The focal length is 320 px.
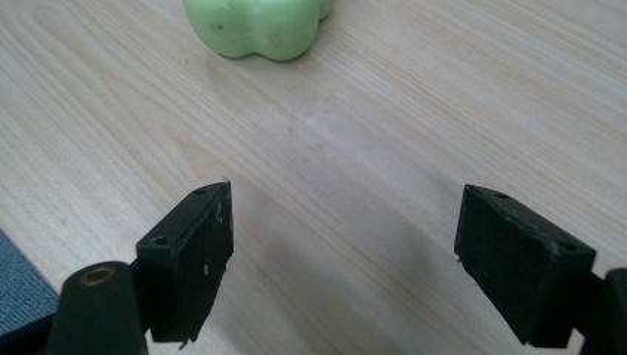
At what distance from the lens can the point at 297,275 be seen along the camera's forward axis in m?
0.116

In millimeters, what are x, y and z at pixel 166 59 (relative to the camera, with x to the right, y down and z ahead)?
(-67, -53, 145)

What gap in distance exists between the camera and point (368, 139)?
5.22 inches

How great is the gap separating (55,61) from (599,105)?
24.2cm

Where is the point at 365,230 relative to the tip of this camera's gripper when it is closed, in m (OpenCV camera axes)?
(0.011, 0.013, 0.008)

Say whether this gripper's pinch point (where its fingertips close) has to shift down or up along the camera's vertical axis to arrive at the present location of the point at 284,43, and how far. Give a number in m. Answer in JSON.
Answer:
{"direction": "up", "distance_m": 0.059}

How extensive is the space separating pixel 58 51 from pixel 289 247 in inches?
5.52

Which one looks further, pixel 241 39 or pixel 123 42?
pixel 123 42

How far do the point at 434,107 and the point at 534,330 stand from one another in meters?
0.095

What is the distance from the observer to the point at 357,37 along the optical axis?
0.489ft

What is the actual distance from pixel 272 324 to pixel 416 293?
0.169 feet

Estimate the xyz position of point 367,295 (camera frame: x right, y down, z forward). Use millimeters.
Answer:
(19, 42, 114)

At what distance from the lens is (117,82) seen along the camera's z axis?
0.142m

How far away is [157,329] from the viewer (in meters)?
0.066

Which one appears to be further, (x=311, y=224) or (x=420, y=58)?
(x=420, y=58)

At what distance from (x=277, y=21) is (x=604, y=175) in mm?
142

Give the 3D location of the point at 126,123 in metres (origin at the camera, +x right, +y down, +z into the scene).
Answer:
(-0.079, -0.023, 0.135)

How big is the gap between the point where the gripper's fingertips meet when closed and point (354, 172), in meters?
0.019

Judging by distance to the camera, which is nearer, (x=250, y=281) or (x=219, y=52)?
(x=250, y=281)

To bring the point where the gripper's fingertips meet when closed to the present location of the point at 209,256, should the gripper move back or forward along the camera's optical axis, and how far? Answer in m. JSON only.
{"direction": "back", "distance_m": 0.036}

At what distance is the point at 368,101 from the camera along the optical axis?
0.138 meters

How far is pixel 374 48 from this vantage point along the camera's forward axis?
0.483ft

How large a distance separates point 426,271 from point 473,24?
0.387 feet

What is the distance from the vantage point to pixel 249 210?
0.404 feet

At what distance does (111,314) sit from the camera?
2.03 inches
